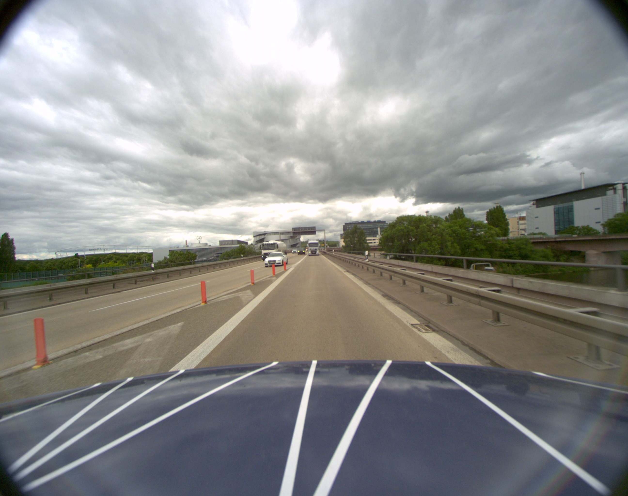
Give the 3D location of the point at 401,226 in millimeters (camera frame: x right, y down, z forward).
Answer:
(27696, -7731, 71153)

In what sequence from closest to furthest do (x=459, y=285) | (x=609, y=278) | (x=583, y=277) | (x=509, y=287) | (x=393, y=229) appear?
(x=609, y=278) < (x=583, y=277) < (x=509, y=287) < (x=459, y=285) < (x=393, y=229)

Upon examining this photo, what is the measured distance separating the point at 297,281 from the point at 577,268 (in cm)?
11544

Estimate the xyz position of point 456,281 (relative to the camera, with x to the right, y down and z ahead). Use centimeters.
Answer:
(393, 85, 612)

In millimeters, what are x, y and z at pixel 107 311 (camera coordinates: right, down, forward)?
(-6986, 2068, 7435)

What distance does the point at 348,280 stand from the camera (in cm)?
1123

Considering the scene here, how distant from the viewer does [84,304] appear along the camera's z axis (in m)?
9.63

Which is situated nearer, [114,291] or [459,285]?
[459,285]

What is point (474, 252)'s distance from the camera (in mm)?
74345

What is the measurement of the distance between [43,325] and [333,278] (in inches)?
416

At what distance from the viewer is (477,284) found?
534 cm

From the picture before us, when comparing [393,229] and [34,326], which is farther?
[393,229]

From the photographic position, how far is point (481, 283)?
17.2ft

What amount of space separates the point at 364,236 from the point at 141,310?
66.3 meters

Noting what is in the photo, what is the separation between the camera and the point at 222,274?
18.9 m

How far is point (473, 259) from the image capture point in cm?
7336

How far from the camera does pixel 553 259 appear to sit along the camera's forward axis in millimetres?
76518

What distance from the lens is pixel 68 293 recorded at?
10.1 meters

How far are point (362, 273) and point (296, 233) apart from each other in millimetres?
63374

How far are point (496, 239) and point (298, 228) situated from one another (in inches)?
2591

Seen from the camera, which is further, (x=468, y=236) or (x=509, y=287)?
(x=468, y=236)

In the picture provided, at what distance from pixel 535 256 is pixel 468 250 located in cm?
2353

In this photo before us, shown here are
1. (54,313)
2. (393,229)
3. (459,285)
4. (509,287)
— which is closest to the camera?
(509,287)
